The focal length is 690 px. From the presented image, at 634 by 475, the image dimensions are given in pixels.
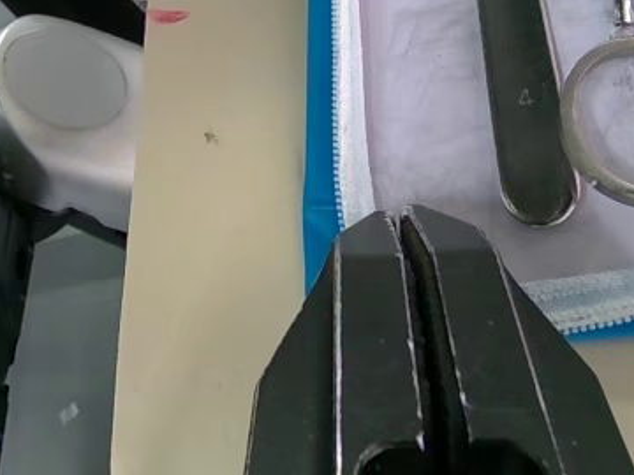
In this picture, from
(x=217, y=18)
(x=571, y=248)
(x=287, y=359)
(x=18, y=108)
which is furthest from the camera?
(x=18, y=108)

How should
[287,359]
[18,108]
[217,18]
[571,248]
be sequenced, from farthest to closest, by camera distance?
[18,108] > [217,18] > [571,248] > [287,359]

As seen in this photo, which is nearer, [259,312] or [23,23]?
[259,312]

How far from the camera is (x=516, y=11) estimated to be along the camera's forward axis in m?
0.115

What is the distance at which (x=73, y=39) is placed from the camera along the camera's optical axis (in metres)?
0.327

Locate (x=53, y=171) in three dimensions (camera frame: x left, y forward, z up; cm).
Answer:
(11.5, 30.1, 2.9)

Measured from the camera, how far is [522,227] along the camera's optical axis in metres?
0.101

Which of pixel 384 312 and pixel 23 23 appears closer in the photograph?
pixel 384 312

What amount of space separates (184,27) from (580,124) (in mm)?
81

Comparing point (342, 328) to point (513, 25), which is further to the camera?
point (513, 25)

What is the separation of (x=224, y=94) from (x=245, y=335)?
0.048m

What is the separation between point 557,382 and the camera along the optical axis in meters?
0.064

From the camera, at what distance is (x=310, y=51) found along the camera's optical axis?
126 mm

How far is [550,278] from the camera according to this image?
9.7 centimetres

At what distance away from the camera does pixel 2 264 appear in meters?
0.285

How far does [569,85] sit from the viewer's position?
107 millimetres

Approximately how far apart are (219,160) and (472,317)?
6.7cm

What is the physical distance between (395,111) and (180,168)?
0.132ft

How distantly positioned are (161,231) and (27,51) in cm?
22.3

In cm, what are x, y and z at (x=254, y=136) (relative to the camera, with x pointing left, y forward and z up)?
(1.1, 12.3, 1.8)

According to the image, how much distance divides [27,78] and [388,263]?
0.859 ft

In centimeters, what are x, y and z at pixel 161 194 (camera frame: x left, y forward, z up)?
(2.8, 12.4, 0.8)

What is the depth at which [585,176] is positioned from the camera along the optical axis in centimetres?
10.1
